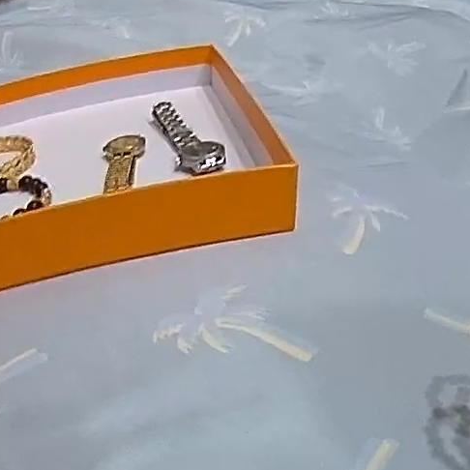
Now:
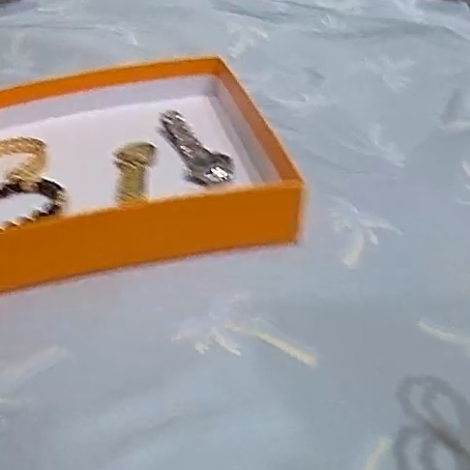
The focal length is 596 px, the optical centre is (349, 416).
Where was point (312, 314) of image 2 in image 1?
[309, 306]
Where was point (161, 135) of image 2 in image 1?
[152, 127]
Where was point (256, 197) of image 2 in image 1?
[248, 183]
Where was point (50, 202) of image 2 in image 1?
[35, 200]
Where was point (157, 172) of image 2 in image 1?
[146, 164]
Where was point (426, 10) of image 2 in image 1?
out of view
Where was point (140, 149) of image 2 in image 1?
[130, 141]
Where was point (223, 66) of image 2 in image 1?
[217, 54]
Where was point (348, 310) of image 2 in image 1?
[348, 301]
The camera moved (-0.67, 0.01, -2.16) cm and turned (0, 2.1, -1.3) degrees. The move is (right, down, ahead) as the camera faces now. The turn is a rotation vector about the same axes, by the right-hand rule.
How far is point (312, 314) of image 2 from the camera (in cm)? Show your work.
Match in image 1: (309, 306)
Lens distortion: small
Without the rotation = (309, 306) rotated by (0, -2.1, 1.3) degrees = (290, 305)
Shift in x = 290 − 312 = -22 px
Pixels from centre = 290 − 349 = -59 px
Depth = (focal length × move right − pixels from centre × move ahead) ÷ shift = (596 × (-0.67) − (-59) × (-2.16)) ÷ (-22) = (-399.32 − 127.44) ÷ (-22) = -526.76 ÷ (-22) = 23.9 cm
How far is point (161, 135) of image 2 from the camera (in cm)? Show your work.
Match in image 1: (152, 127)
Lens distortion: too large to triangulate
Estimated depth ≈ 32.5 cm
